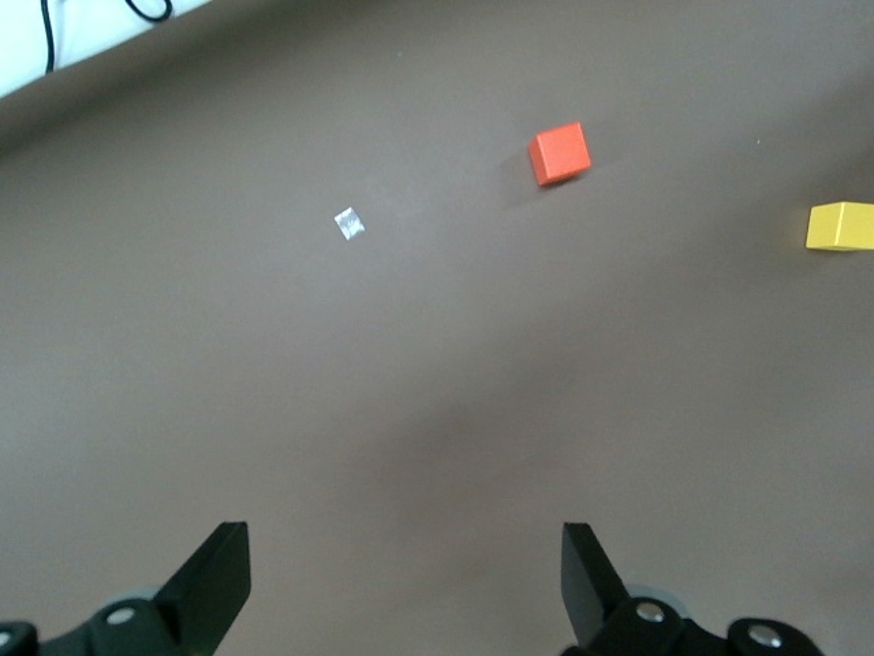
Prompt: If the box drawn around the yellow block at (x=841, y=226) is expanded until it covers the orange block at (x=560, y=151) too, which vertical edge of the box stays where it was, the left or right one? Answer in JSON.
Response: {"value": "right"}

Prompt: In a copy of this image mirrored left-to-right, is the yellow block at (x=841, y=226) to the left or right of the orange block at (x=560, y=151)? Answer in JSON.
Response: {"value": "left"}

